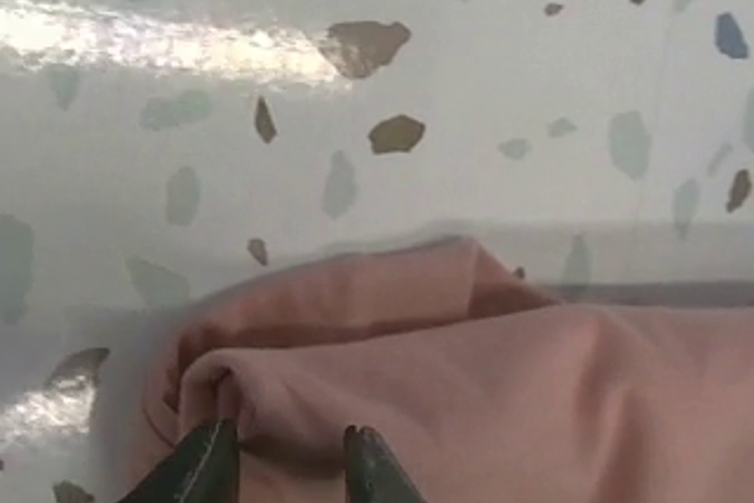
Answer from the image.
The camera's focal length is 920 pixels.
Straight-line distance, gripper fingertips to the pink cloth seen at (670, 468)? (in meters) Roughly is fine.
0.09 meters
